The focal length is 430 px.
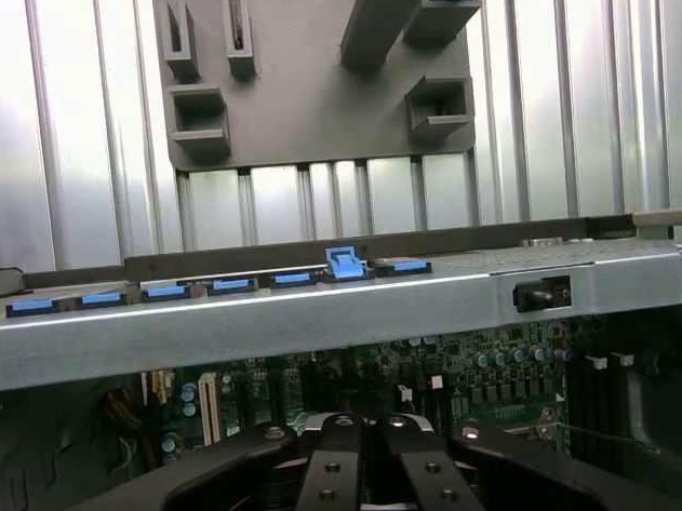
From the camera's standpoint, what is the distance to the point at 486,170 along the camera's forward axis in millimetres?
310

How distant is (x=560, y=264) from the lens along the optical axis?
0.141m

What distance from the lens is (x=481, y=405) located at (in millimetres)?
289

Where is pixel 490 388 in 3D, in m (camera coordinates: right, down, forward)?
(0.100, 0.089, 0.282)

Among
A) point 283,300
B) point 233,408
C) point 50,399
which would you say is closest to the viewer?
point 283,300

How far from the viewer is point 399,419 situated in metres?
0.115

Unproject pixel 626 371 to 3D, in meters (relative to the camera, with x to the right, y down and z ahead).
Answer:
(0.203, 0.082, 0.299)

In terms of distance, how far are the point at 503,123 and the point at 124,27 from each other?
0.268 meters

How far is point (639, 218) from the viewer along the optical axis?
25.9 centimetres

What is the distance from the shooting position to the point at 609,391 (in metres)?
0.299

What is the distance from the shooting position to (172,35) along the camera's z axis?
0.254 meters

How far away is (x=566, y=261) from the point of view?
5.62 inches

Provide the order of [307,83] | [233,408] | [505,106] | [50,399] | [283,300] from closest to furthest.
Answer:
[283,300], [50,399], [233,408], [307,83], [505,106]

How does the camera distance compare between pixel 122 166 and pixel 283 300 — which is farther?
pixel 122 166

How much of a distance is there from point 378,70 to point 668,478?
1.107ft

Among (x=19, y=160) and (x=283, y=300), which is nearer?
(x=283, y=300)

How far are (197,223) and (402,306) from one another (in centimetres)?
19.6

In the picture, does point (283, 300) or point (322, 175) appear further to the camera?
point (322, 175)

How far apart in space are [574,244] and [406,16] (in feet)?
0.531

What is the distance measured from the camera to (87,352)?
0.114 m

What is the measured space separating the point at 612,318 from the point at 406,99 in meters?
0.213

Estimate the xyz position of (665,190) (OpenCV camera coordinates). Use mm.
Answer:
(253, -51, 330)

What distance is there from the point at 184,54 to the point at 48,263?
157 millimetres
